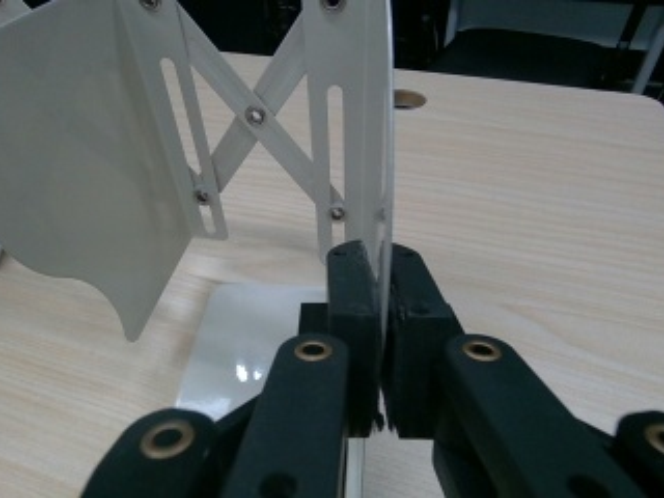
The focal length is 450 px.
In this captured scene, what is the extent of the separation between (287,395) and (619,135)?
17.46 inches

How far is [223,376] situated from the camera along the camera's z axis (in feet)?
0.711

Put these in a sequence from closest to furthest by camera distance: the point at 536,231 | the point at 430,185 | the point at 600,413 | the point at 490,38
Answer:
1. the point at 600,413
2. the point at 536,231
3. the point at 430,185
4. the point at 490,38

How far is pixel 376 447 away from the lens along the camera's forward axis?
19.1cm

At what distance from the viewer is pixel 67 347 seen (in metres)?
0.230

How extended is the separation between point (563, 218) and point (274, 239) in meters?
0.197

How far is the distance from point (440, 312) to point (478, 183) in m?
0.287

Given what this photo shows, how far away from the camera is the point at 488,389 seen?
0.063 meters

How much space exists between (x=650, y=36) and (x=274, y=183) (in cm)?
196.9

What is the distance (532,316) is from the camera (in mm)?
245

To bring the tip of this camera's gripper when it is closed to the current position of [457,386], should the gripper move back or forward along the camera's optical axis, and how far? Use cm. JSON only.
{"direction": "back", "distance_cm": 4.5}

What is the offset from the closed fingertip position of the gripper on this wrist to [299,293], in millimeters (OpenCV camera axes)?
(-27, 19, 146)

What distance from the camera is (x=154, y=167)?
0.667ft

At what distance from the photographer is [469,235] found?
11.69 inches

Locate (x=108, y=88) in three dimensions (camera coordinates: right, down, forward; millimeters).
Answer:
(-85, -61, 170)

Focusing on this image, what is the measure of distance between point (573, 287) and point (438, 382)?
0.729ft

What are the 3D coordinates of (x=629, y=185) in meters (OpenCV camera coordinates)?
(0.226, -0.048, 0.341)

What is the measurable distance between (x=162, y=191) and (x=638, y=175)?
0.349 m

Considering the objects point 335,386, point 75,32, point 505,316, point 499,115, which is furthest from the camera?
point 499,115

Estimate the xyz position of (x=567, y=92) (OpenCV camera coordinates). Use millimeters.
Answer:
(248, -165, 473)

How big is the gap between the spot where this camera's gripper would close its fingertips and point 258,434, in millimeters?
62

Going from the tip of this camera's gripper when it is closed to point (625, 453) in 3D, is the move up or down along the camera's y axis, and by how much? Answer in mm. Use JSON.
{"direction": "down", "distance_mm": 20}

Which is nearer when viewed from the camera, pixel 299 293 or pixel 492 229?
pixel 299 293

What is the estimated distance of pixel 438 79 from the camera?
500 mm

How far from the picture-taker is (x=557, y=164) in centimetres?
36.4

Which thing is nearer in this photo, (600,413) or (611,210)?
(600,413)

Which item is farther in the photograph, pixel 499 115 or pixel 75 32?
pixel 499 115
